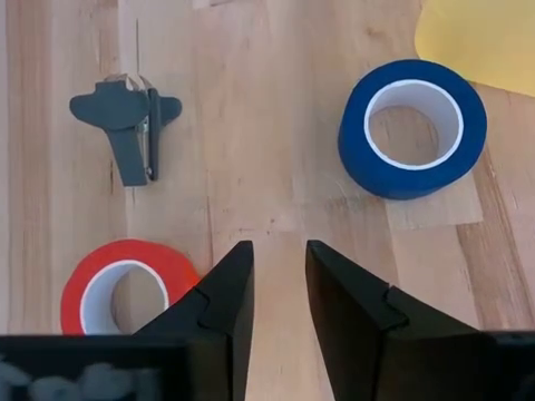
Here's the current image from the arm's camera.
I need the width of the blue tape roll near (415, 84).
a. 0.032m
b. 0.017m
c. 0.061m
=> c.
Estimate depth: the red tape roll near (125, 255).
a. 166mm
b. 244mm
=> a.
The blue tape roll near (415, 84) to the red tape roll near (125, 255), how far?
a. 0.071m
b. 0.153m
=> b.
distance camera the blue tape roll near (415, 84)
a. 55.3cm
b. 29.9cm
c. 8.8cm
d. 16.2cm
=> d.
